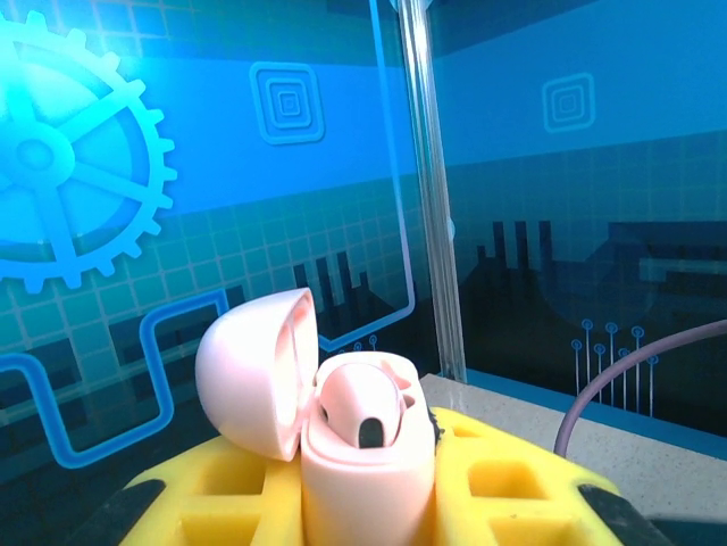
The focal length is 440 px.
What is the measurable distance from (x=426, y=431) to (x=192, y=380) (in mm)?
581

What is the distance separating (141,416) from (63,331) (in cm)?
14.0

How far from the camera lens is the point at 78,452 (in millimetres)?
501

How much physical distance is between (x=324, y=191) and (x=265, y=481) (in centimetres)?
66.5

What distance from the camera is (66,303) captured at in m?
0.487

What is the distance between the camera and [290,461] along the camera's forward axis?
71 mm

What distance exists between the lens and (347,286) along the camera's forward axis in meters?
0.752

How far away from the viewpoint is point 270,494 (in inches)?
2.50

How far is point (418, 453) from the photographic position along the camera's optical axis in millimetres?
64

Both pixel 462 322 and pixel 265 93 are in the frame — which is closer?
pixel 265 93

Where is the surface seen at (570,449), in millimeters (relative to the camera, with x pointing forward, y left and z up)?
(616, -292, -249)

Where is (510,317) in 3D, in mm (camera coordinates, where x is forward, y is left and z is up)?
(816, -272, -84)

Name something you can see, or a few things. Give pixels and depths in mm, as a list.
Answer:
- case (369,478): 60 mm

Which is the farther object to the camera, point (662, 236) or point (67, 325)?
point (662, 236)

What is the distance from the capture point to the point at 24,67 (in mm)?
452

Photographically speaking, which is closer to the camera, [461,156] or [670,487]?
[670,487]

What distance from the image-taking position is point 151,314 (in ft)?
1.797

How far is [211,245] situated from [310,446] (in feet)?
1.864
